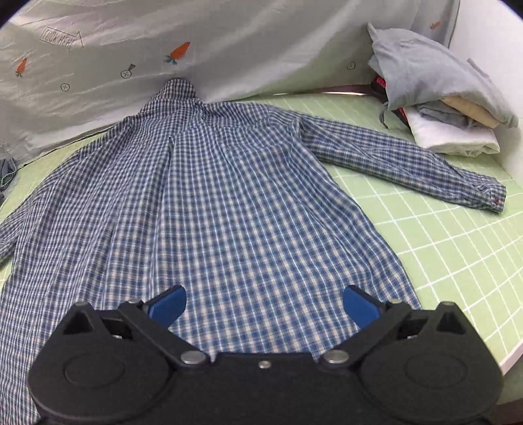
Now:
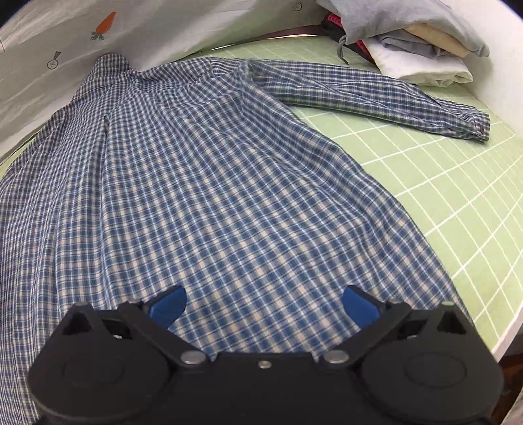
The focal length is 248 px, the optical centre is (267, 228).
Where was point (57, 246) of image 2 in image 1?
[114, 236]
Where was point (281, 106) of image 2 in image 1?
[319, 165]
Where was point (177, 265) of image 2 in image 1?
[214, 274]
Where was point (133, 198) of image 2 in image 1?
[188, 215]
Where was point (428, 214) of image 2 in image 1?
[425, 273]
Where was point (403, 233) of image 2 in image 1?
[396, 284]
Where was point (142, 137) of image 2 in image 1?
[202, 166]
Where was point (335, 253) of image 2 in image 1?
[337, 289]
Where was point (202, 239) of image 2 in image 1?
[238, 259]
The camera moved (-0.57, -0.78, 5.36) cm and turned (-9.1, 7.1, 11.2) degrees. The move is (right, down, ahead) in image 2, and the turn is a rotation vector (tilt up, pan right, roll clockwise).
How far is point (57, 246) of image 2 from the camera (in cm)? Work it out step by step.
In image 1: (114, 236)
Lens distortion: too large to triangulate
Depth by eye ≈ 16.7 cm
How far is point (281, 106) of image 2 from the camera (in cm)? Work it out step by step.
In image 1: (319, 165)
Lens distortion: too large to triangulate
Depth by eye ≈ 21.7 cm
